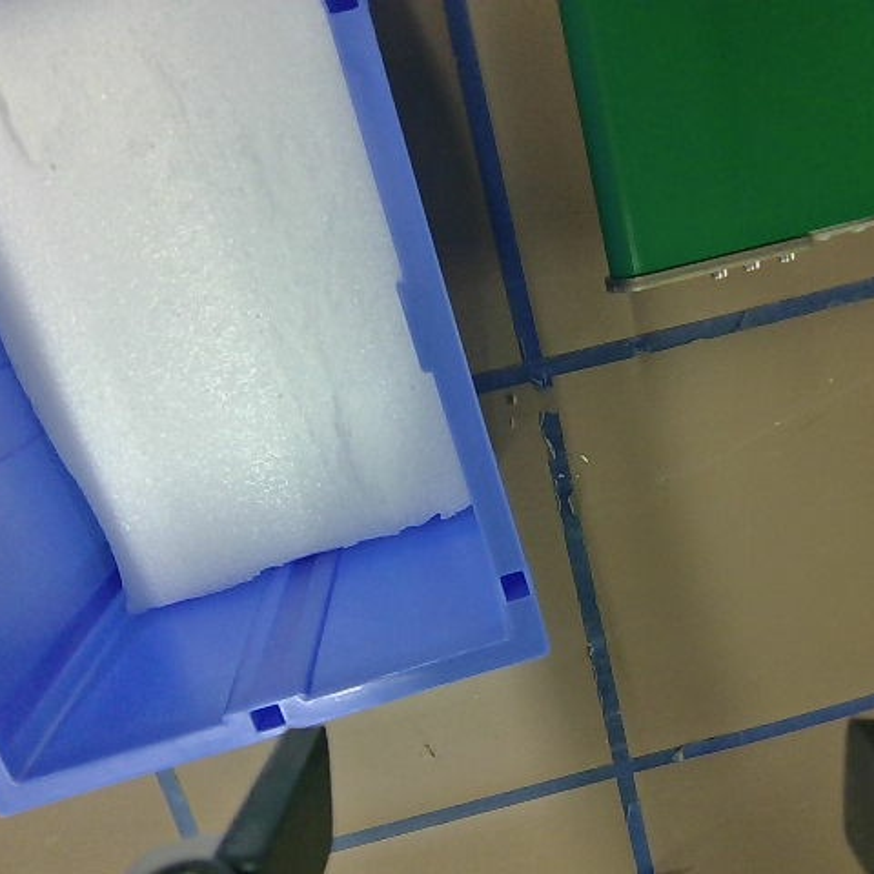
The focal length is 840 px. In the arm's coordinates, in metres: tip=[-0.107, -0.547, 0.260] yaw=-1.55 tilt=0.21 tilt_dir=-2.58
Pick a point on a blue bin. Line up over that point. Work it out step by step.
Blue bin: at (66, 696)
Going straight down, the gripper lands at: (510, 505)
Error right in the picture: about -0.170 m
Error up in the picture: about -0.083 m
Picture right, in the arm's axes = (cos(yaw), sin(yaw)) = (cos(-1.55), sin(-1.55)) = (0.021, -1.000)
Picture up, in the arm's axes = (-sin(yaw), cos(yaw)) = (1.000, 0.021)
Move = error right * picture right + error up * picture up = -0.170 * (0.021, -1.000) + (-0.083) * (1.000, 0.021) = (-0.087, 0.168) m
Target = tip + move = (-0.107, -0.547) + (-0.087, 0.168) = (-0.194, -0.379) m
Distance to move = sqrt((-0.087)^2 + 0.168^2) = 0.189 m
Lined up already (within 0.02 m)? 0.189 >= 0.02, so no
